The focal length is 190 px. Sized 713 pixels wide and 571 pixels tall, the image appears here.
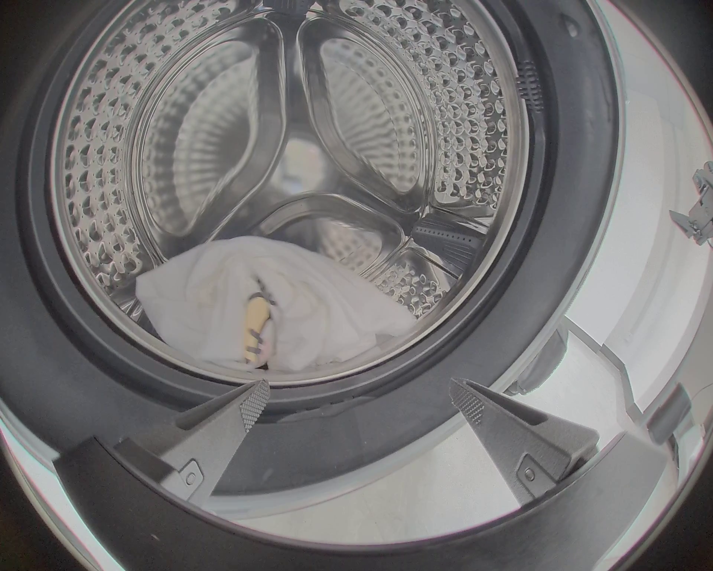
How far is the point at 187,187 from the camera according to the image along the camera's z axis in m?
0.218

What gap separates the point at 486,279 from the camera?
15.2cm

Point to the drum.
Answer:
(223,149)
